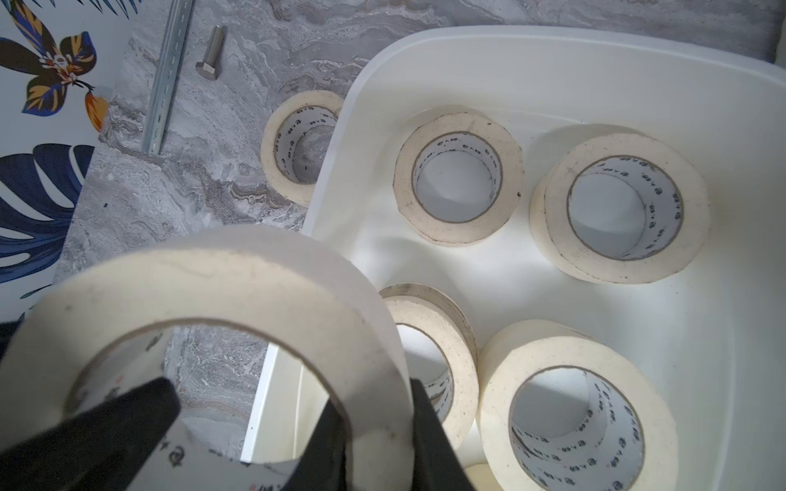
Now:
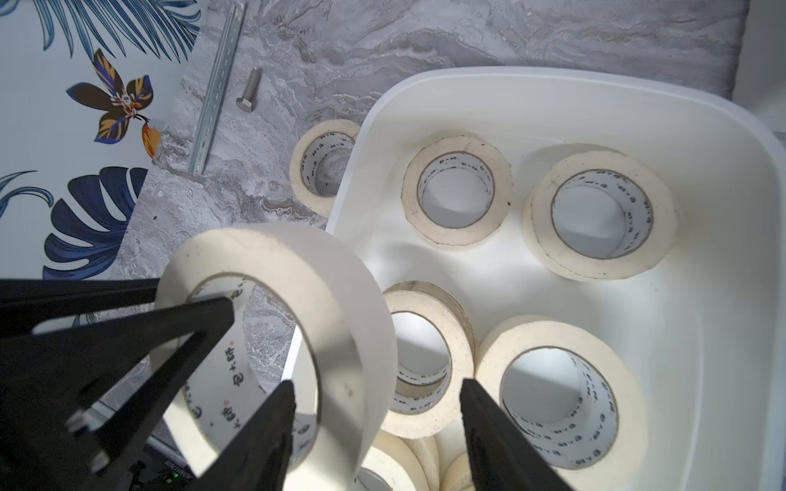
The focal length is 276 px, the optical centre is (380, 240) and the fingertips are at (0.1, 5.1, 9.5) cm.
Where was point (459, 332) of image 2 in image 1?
[462, 348]
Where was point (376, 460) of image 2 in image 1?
out of view
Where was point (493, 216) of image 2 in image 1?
[500, 209]
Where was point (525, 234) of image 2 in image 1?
[534, 229]
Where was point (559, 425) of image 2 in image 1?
[567, 440]
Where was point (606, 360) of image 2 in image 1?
[631, 382]
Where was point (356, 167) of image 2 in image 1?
[339, 150]
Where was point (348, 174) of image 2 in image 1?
[329, 159]
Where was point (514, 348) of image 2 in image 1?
[526, 367]
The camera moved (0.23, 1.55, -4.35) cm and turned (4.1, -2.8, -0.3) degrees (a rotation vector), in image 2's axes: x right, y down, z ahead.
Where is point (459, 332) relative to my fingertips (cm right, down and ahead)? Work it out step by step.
Match in image 1: (462, 348)
Lens distortion: small
Without the rotation = (462, 348) rotated by (-4.1, 2.8, 0.3) degrees = (479, 374)
Disparity in y = 374 − 332 = 42 px
Pixels from centre = 374 − 240 = 134 px
Depth = (focal length × move down − pixels from centre × move ahead) ÷ disparity = (276 × 1.55 − 134 × (-4.35)) ÷ 42 = (427.8 − (-582.9)) ÷ 42 = 1010.7 ÷ 42 = 24.1 cm
Right of the camera ≈ 6.9 cm
Down from the camera ≈ 7.5 cm
Offset = (right, down, depth) − fingertips = (6.9, 7.5, 24.1) − (0.1, 5.1, 9.5) = (6.8, 2.4, 14.6) cm
Is that point where the fingertips would close? no
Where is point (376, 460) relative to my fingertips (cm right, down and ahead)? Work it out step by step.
Match in image 1: out of view, so can't triangulate
Depth by eye ≈ 23.9 cm
Right of the camera ≈ -0.3 cm
Down from the camera ≈ 17.8 cm
Offset = (right, down, depth) − fingertips = (-0.3, 17.8, 23.9) − (0.1, 5.1, 9.5) = (-0.4, 12.7, 14.4) cm
Is that point where the fingertips would close? no
